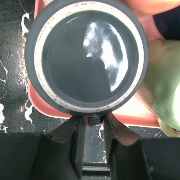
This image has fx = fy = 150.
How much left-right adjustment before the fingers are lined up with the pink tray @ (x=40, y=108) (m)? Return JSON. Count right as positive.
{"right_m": -0.067}

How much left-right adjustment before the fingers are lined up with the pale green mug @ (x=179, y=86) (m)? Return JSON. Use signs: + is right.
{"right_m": 0.064}

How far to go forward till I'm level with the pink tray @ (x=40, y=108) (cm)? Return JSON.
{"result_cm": 1.7}

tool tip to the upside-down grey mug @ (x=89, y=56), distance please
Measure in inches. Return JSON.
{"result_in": 2.8}

